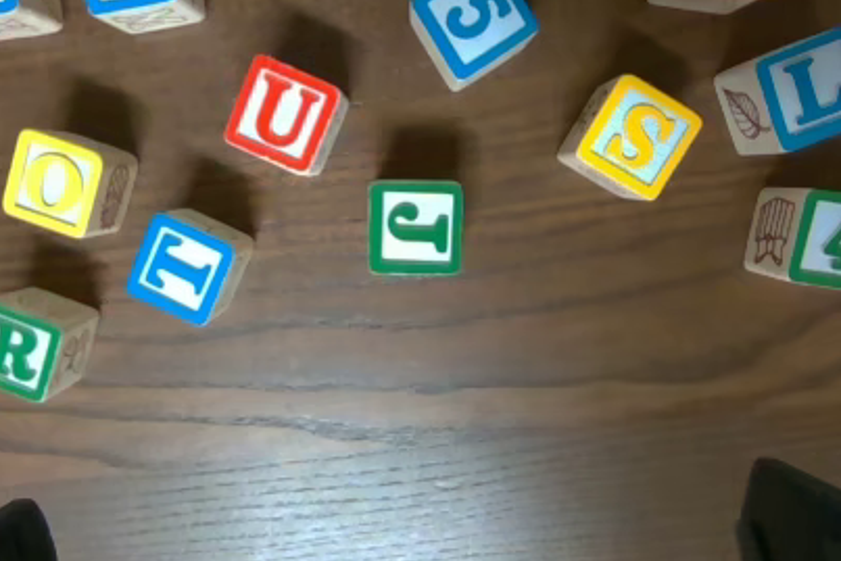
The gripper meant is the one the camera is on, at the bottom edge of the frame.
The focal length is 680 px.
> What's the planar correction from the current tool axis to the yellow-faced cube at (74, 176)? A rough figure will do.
4 inches to the left, 1 inch up
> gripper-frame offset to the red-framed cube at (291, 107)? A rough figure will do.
1 inch to the left, 1 inch up, 6 inches forward
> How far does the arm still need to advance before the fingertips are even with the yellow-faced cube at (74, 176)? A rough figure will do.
Approximately 6 inches
